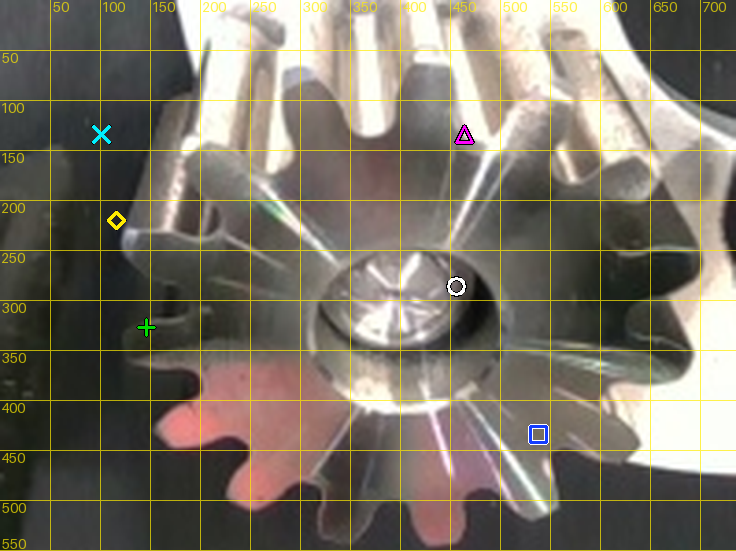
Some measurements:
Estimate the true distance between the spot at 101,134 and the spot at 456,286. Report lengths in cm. 5.0cm
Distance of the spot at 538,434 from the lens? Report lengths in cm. 11.3cm
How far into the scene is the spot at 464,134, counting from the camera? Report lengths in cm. 9.8cm
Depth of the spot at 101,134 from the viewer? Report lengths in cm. 13.8cm
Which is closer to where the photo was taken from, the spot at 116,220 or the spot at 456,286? the spot at 456,286
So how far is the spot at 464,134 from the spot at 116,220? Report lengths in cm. 5.9cm
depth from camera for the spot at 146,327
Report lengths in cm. 10.5cm
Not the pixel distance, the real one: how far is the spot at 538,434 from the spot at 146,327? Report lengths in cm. 3.8cm
